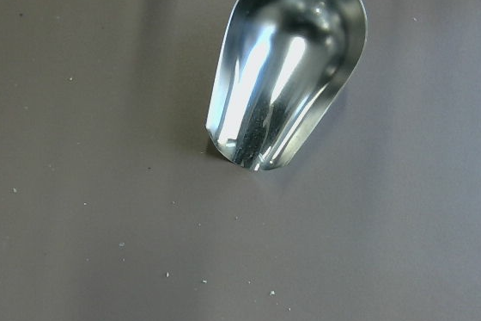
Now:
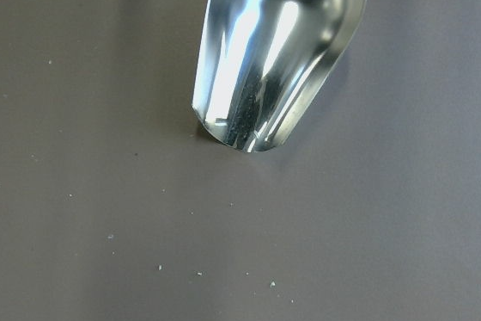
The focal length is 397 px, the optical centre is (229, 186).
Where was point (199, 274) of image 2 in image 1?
[204, 281]
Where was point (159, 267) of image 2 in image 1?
[166, 274]
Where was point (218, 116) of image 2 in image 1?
[229, 137]
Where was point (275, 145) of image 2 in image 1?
[280, 165]
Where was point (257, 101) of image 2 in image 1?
[264, 124]
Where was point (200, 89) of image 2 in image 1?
[214, 111]
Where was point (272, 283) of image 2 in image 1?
[272, 292]
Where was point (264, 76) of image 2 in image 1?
[271, 102]
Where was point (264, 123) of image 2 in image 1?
[270, 145]
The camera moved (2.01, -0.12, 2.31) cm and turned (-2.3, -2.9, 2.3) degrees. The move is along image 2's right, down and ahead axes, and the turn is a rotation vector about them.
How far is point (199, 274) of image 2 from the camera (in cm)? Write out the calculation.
Same point in image 1: (204, 281)
Lens distortion: small
Without the rotation = (204, 281) rotated by (2.3, 2.9, -2.3) degrees = (228, 265)
Disparity in x = 228 - 199 = 29 px
Pixels from centre = 228 - 229 = -1 px
Depth = (focal length · move right - pixels from centre · move ahead) / disparity = (397 · 2.01 - (-1) · 2.31) / 29 = (797.97 - (-2.31)) / 29 = 800.28 / 29 = 27.6 cm
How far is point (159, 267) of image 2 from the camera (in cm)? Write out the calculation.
Same point in image 1: (166, 274)
Lens distortion: small
Without the rotation = (166, 274) rotated by (2.3, 2.9, -2.3) degrees = (190, 259)
Disparity in x = 190 - 159 = 31 px
Pixels from centre = 190 - 229 = -39 px
Depth = (focal length · move right - pixels from centre · move ahead) / disparity = (397 · 2.01 - (-39) · 2.31) / 31 = (797.97 - (-90.09)) / 31 = 888.06 / 31 = 28.6 cm
